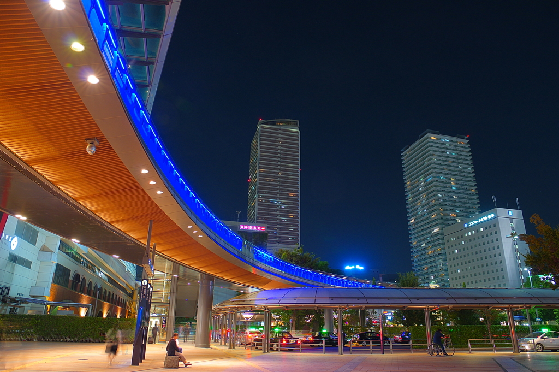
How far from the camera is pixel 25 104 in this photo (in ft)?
30.2

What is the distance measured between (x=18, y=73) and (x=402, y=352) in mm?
28157

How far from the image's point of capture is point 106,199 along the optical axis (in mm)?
15523

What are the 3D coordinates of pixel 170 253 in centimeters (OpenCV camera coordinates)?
(-743, 459, 2602)

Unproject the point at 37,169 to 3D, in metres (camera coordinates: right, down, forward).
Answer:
(-8.02, -0.54, 12.73)

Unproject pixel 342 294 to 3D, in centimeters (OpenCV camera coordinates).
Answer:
(406, 703, 2492)

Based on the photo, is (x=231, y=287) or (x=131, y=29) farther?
(x=231, y=287)

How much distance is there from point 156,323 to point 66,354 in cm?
2989

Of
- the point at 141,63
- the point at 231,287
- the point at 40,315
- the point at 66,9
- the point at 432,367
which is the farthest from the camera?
the point at 231,287

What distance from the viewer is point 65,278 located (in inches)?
1973

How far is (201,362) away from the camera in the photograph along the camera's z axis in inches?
750

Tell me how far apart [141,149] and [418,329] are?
26883mm

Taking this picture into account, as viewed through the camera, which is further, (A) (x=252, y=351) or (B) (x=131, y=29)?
(A) (x=252, y=351)

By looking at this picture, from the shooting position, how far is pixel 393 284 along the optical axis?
231ft

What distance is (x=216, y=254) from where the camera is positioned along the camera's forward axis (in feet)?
86.3

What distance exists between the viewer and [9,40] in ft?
23.9

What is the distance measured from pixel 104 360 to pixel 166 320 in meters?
32.0

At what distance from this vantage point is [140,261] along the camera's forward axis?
27312mm

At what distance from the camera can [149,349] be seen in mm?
28344

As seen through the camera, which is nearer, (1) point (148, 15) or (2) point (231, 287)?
(1) point (148, 15)

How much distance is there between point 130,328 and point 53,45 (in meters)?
32.7

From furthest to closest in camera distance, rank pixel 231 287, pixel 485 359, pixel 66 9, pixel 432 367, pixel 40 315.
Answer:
1. pixel 231 287
2. pixel 40 315
3. pixel 485 359
4. pixel 432 367
5. pixel 66 9

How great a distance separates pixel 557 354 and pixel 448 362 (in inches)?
477
